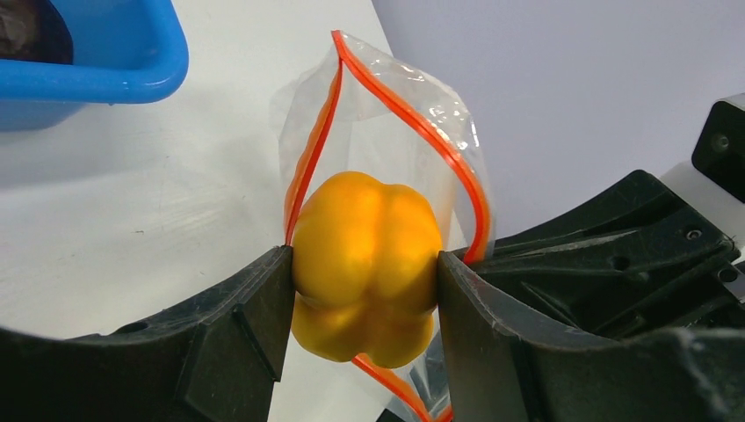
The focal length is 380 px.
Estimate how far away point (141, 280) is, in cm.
29.5
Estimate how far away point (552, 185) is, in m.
0.737
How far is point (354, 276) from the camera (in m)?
0.131
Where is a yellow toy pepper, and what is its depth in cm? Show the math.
Location: (368, 239)
Endpoints: (355, 354), (374, 179)
Apparent size = √((374 - 355)² + (354 - 179)²) = 176 px
Actual size ≈ 6.8 cm
Depth = focal length × actual size / apparent size = 380 × 6.8 / 176 = 14.7 cm
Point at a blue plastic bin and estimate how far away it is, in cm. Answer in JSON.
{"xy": [146, 25], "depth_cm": 22.9}
